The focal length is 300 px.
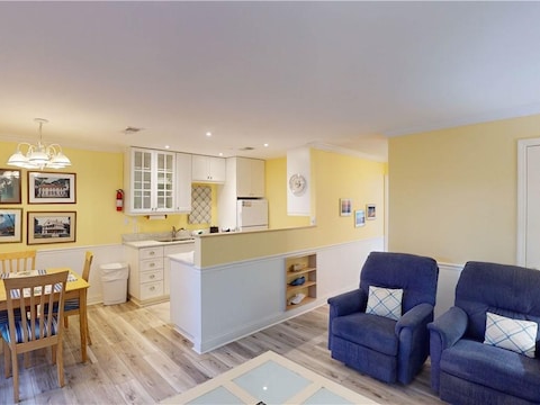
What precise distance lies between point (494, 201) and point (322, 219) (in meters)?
2.09

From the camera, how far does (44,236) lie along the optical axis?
13.5 ft

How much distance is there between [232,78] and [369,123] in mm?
1907

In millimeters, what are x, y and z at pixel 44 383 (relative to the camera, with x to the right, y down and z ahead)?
(-1970, 1573, 2509)

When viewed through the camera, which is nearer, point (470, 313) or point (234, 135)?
point (470, 313)

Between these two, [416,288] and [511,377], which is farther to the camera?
[416,288]

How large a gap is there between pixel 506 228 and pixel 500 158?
0.71 m

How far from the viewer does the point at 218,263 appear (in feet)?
11.0

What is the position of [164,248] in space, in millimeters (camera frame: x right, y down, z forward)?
(-1685, 725, 4707)

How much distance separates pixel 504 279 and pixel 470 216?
2.63 ft

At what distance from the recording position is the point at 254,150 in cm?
502

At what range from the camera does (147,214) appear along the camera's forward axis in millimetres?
4876

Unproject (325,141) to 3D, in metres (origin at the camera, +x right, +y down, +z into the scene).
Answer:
(0.79, -0.88, 4.43)

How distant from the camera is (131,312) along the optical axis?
4197mm

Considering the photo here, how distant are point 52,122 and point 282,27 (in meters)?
2.89

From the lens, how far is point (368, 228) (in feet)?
18.8

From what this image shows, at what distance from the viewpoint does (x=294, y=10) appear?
1389mm

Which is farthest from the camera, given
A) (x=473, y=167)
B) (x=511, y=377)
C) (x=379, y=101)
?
(x=473, y=167)

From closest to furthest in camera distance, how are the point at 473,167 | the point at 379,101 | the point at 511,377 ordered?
the point at 511,377 < the point at 379,101 < the point at 473,167

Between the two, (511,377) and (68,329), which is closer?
(511,377)

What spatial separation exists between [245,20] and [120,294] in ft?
14.6

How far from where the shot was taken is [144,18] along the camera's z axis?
141 centimetres

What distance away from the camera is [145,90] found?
230 cm
